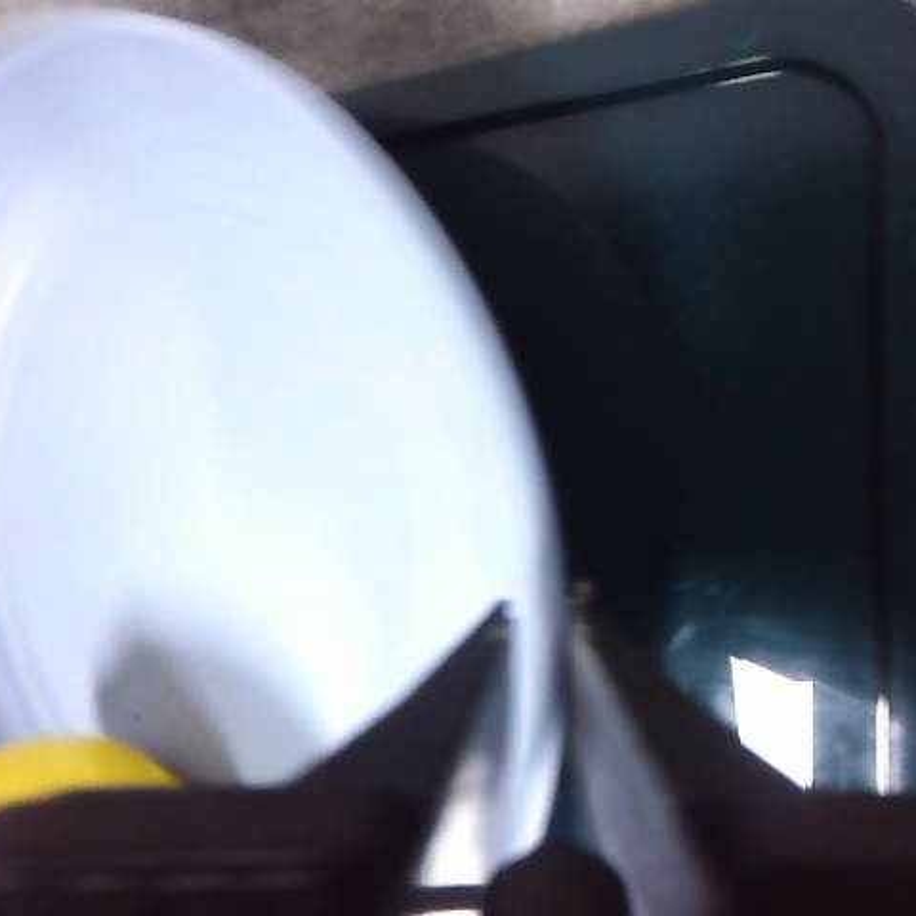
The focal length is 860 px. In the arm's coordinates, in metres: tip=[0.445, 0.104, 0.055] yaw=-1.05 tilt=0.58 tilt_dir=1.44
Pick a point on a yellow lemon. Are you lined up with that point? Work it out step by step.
Yellow lemon: at (31, 783)
Spot straight below the gripper: (570, 650)
Gap right in the picture ~ -0.098 m
Gap up in the picture ~ -0.034 m
Picture right, in the arm's axes = (cos(yaw), sin(yaw)) = (cos(-1.05), sin(-1.05)) = (0.498, -0.867)
Picture up, in the arm's axes = (-sin(yaw), cos(yaw)) = (0.867, 0.498)
Move = gap right * picture right + gap up * picture up = -0.098 * (0.498, -0.867) + (-0.034) * (0.867, 0.498) = (-0.078, 0.068) m
Target = tip + move = (0.445, 0.104) + (-0.078, 0.068) = (0.367, 0.172) m
Distance to move = sqrt((-0.078)**2 + 0.068**2) = 0.103 m
Lined up (within 0.02 m)? 0.103 >= 0.02, so no
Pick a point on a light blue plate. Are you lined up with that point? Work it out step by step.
Light blue plate: at (205, 382)
Spot straight below the gripper: (570, 650)
Gap right in the picture ~ -0.095 m
Gap up in the picture ~ 0.042 m
Picture right, in the arm's axes = (cos(yaw), sin(yaw)) = (cos(-1.05), sin(-1.05)) = (0.498, -0.867)
Picture up, in the arm's axes = (-sin(yaw), cos(yaw)) = (0.867, 0.498)
Move = gap right * picture right + gap up * picture up = -0.095 * (0.498, -0.867) + 0.042 * (0.867, 0.498) = (-0.011, 0.103) m
Target = tip + move = (0.445, 0.104) + (-0.011, 0.103) = (0.434, 0.207) m
Distance to move = sqrt((-0.011)**2 + 0.103**2) = 0.104 m
Lined up (within 0.02 m)? 0.104 >= 0.02, so no
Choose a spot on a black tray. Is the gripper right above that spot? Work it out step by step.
Black tray: at (775, 382)
Spot straight below the gripper: (570, 650)
Gap right in the picture ~ 0.025 m
Gap up in the picture ~ 0.041 m
Picture right, in the arm's axes = (cos(yaw), sin(yaw)) = (cos(-1.05), sin(-1.05)) = (0.498, -0.867)
Picture up, in the arm's axes = (-sin(yaw), cos(yaw)) = (0.867, 0.498)
Move = gap right * picture right + gap up * picture up = 0.025 * (0.498, -0.867) + 0.041 * (0.867, 0.498) = (0.048, -0.001) m
Target = tip + move = (0.445, 0.104) + (0.048, -0.001) = (0.493, 0.103) m
Distance to move = sqrt(0.048**2 + (-0.001)**2) = 0.048 m
Lined up (within 0.02 m)? 0.048 >= 0.02, so no
